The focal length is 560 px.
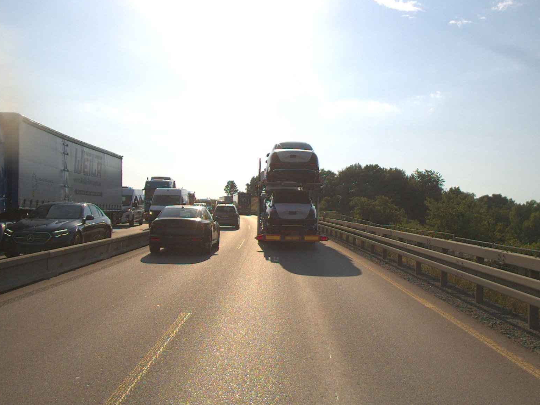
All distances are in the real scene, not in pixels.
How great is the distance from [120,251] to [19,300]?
8063mm

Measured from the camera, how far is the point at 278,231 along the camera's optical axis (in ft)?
69.0

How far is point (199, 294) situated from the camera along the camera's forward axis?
9771mm

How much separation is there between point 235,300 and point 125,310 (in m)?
1.71

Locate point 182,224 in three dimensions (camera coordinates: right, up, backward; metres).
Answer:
(-2.49, -0.60, -16.09)

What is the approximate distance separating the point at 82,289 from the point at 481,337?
6818 mm

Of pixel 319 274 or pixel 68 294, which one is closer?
pixel 68 294

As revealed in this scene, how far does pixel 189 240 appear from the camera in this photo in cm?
1596

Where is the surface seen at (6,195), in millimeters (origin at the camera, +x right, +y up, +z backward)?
(-7867, 195, -17171)

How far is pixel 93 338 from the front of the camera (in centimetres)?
645

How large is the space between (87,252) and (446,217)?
31608mm

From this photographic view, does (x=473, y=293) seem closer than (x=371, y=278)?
Yes

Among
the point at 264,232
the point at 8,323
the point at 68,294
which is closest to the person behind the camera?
the point at 8,323

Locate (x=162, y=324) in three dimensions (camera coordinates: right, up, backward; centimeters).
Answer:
(-139, -150, -732)

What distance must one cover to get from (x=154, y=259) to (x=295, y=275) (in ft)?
16.0

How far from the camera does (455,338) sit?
654 cm

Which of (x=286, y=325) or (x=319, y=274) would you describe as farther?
(x=319, y=274)

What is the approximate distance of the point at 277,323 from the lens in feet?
24.5

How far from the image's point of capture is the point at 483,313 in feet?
26.8

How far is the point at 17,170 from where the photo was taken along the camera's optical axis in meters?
17.8

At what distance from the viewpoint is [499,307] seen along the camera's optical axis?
881 centimetres

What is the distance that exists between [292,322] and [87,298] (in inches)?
144

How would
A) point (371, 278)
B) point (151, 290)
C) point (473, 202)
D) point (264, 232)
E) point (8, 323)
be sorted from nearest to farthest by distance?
point (8, 323)
point (151, 290)
point (371, 278)
point (264, 232)
point (473, 202)
